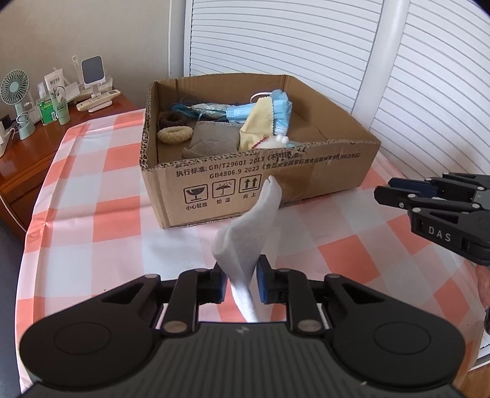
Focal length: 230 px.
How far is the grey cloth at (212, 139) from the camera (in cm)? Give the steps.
Real size ≈ 5.8 cm
Endpoints: (191, 139), (239, 139)
Apparent size = 239 − 191 = 48 px
Depth = focal length × real size / apparent size = 230 × 5.8 / 48 = 27.8 cm
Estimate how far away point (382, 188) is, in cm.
18.8
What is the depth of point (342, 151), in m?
0.205
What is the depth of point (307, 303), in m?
0.070
